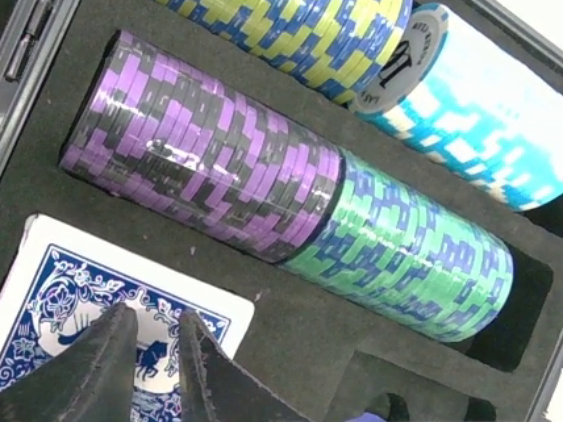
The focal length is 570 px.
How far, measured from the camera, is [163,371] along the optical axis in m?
0.148

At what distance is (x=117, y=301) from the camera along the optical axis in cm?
14.2

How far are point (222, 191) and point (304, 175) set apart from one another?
0.022 metres

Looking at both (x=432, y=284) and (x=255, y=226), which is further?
(x=432, y=284)

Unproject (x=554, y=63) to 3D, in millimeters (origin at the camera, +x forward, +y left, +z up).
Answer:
(214, -89, 49)

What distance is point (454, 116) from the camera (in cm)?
17.9

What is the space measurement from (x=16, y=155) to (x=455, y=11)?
0.142 m

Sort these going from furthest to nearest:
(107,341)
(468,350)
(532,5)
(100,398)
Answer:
(532,5), (468,350), (107,341), (100,398)

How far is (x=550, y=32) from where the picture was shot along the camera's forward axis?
11.20 inches

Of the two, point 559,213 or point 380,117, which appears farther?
point 559,213

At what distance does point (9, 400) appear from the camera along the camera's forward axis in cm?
7.6

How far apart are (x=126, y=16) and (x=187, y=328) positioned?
8.4 cm

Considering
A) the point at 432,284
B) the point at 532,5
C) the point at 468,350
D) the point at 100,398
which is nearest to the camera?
the point at 100,398

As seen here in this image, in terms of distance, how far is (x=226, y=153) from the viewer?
143 millimetres

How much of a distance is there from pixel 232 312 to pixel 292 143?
0.049 m

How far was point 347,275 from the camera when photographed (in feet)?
0.547

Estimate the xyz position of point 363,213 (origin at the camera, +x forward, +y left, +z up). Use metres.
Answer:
(0.161, -0.021, -0.001)

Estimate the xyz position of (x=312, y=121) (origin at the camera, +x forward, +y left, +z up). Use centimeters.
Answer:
(17.2, -0.8, 2.6)

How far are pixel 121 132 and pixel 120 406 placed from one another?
63 millimetres

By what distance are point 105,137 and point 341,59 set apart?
69 millimetres

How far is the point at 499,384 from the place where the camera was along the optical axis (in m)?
0.212

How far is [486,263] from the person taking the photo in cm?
18.3

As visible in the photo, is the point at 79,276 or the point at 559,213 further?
the point at 559,213
